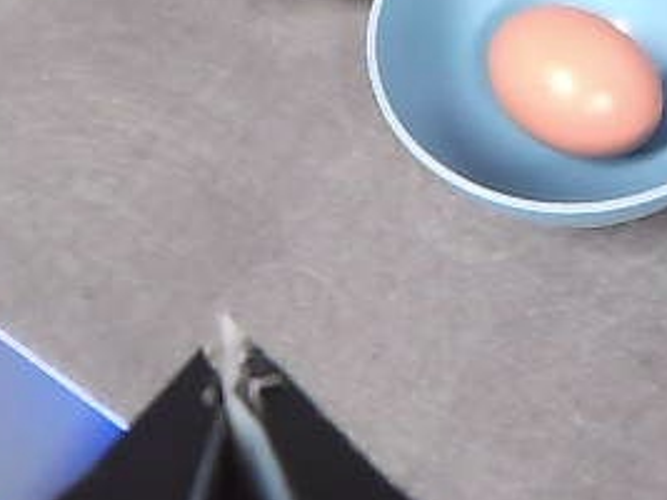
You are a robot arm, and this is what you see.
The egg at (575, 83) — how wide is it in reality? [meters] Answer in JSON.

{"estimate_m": 0.058}

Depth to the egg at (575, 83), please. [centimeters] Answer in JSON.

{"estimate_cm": 34.5}

